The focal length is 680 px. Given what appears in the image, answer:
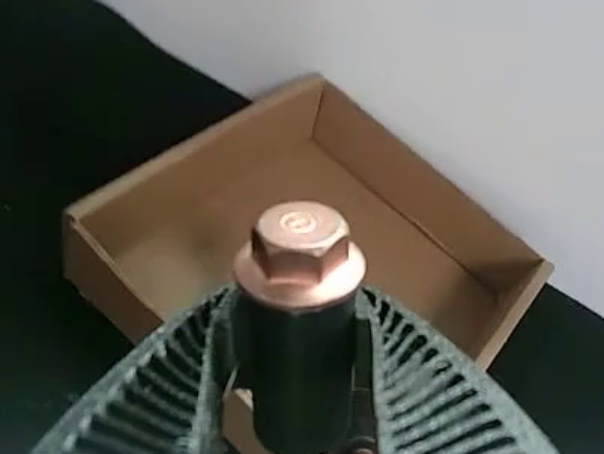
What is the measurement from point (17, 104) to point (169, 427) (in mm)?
291

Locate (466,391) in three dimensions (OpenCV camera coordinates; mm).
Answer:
(24, 24, 99)

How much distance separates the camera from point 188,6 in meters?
0.39

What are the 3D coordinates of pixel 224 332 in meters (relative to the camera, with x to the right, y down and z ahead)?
(-0.013, 0.018, 0.119)

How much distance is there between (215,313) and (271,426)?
0.097 ft

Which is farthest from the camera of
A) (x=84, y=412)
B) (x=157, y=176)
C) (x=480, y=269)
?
(x=480, y=269)

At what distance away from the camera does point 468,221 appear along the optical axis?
36.6 cm

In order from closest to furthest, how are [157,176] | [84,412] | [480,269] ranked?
[84,412] → [157,176] → [480,269]

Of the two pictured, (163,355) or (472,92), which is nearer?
(163,355)

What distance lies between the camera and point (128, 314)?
28.0cm

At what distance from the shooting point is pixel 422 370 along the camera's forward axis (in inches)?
4.14

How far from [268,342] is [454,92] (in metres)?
0.25

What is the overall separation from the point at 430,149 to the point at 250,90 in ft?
0.38

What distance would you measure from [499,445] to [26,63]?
1.115ft

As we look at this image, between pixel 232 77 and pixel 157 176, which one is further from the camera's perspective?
pixel 232 77

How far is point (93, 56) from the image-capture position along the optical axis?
380 millimetres

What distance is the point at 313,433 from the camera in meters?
0.14

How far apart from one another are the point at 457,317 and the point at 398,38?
0.15m

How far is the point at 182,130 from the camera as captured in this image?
366 millimetres

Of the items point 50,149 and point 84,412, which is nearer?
point 84,412

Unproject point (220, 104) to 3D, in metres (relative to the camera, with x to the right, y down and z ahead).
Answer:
(-0.046, -0.070, 0.385)

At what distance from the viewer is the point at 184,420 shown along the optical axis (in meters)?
0.10

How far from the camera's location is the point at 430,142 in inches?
14.40
